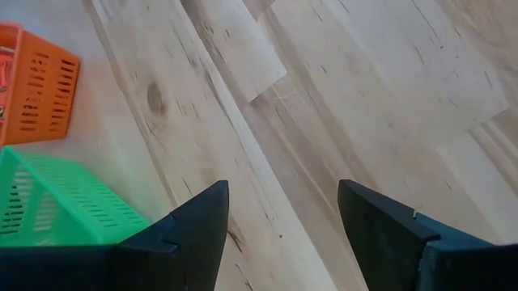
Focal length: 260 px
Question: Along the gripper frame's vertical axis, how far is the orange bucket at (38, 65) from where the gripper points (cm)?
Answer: It's 4.2 cm up.

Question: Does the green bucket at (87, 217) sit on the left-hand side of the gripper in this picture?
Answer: yes

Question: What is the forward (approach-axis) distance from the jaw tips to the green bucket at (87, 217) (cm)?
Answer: Looks like 5.9 cm.

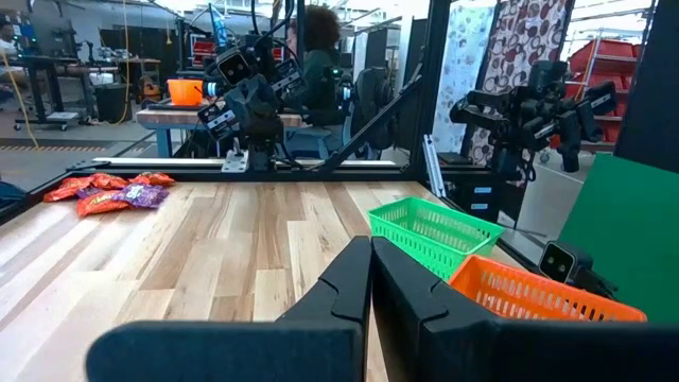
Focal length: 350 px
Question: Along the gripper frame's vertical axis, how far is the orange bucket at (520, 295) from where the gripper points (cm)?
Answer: It's 16.4 cm down.

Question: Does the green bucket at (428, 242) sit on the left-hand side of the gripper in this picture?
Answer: no

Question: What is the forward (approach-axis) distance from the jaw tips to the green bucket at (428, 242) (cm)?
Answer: Looks like 27.9 cm.

